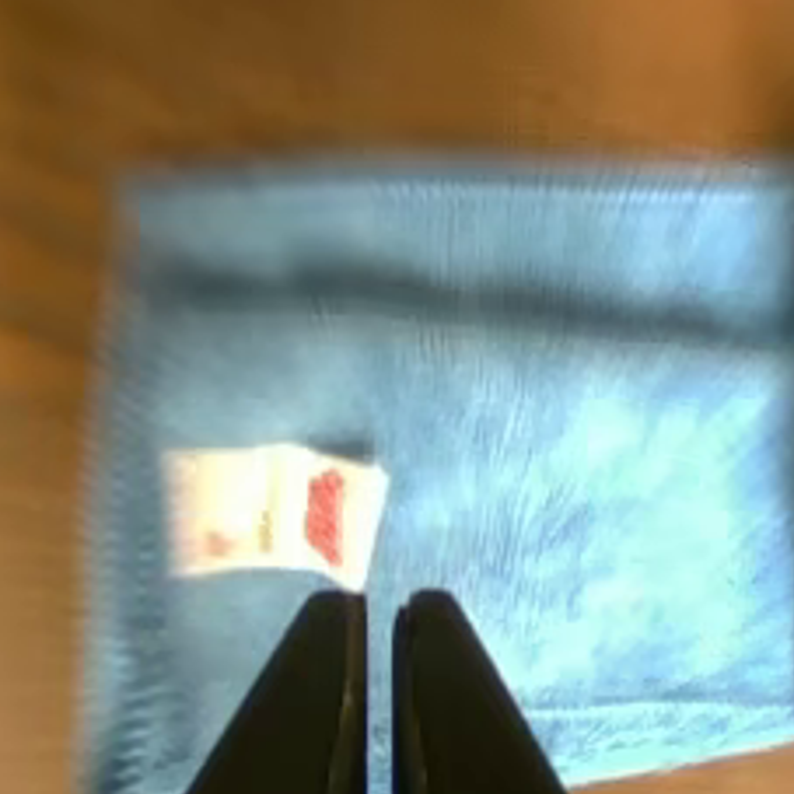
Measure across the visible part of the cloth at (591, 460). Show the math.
True size ≈ 12.1 cm
Edges: (582, 782), (600, 171)
Apparent size = √((600 - 582)² + (782 - 171)²) = 611 px
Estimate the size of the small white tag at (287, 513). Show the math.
True size ≈ 3.5 cm
Edges: (169, 504), (375, 521)
Apparent size = √((375 - 169)² + (521 - 504)²) = 207 px
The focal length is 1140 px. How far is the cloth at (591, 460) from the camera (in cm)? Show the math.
Distance from the camera = focal length · true size / apparent size = 1140 · 12.1 / 611 = 22.6 cm
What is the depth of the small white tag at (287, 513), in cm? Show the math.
Distance from the camera = focal length · true size / apparent size = 1140 · 3.5 / 207 = 19.3 cm
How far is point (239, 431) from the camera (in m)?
0.185
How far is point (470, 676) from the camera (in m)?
0.076
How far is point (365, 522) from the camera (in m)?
0.193
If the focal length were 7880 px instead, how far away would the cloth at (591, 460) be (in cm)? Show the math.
Distance from the camera = focal length · true size / apparent size = 7880 · 12.1 / 611 = 156.1 cm
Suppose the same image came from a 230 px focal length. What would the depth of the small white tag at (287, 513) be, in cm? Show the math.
Distance from the camera = focal length · true size / apparent size = 230 · 3.5 / 207 = 3.9 cm
